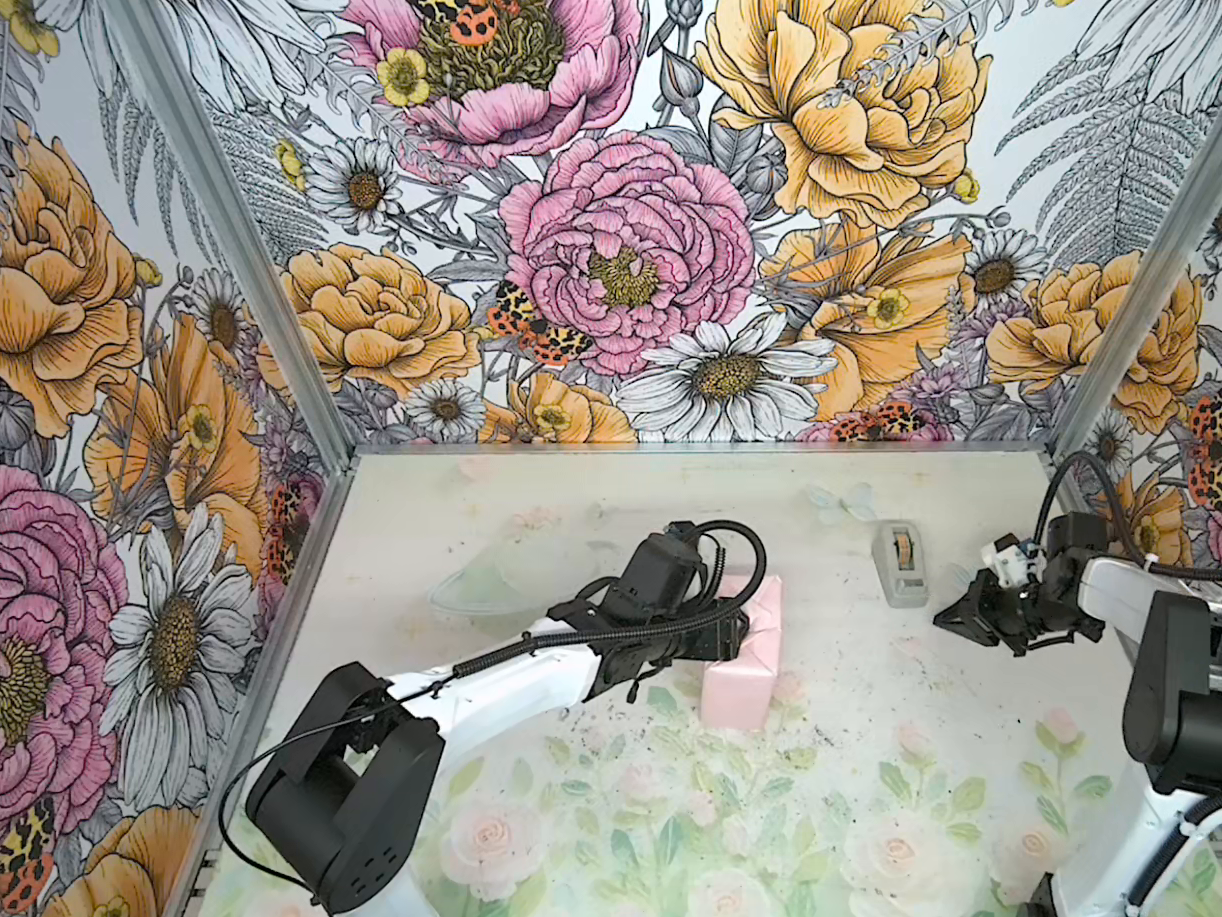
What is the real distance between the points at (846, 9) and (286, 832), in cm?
93.0
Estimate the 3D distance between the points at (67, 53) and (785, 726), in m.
1.021
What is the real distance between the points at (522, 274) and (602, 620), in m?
0.592
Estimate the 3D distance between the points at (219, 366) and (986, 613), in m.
0.991
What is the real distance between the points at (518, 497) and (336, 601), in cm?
30.1
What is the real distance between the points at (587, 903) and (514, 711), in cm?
35.5
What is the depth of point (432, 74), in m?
0.863
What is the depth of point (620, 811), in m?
0.866
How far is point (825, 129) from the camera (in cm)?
91.3
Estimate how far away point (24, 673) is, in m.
0.665
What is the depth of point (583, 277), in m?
1.056
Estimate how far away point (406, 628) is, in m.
1.030
